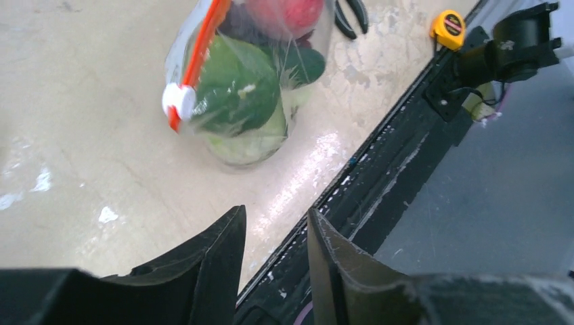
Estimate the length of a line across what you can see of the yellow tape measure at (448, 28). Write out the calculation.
True size ≈ 6.0 cm
Opposite edges: (434, 21), (464, 36)
Size in the image = √((464 - 434)² + (36 - 21)²) = 34 px
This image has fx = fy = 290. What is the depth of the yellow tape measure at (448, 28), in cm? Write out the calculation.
Distance from the camera = focal length · true size / size in the image = 290 · 6.0 / 34 = 51.2 cm
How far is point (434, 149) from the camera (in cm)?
48.4
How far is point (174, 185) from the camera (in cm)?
34.8
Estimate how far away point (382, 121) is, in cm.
46.7
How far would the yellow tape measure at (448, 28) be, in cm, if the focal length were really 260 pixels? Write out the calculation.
Distance from the camera = focal length · true size / size in the image = 260 · 6.0 / 34 = 45.9 cm
